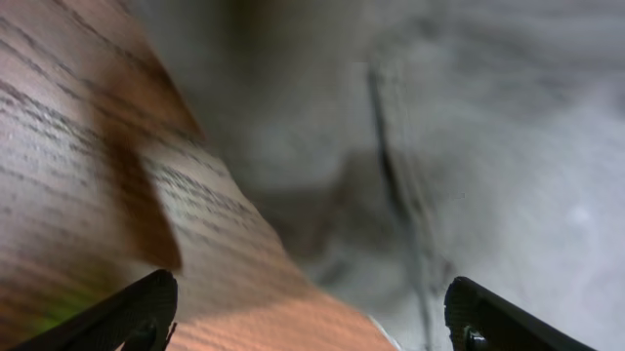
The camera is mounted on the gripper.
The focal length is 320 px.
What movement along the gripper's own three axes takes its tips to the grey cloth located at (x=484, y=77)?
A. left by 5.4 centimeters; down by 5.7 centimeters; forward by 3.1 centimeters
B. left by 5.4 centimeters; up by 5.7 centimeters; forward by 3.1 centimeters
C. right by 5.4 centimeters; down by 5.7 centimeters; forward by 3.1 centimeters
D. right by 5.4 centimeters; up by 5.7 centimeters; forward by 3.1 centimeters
D. right by 5.4 centimeters; up by 5.7 centimeters; forward by 3.1 centimeters

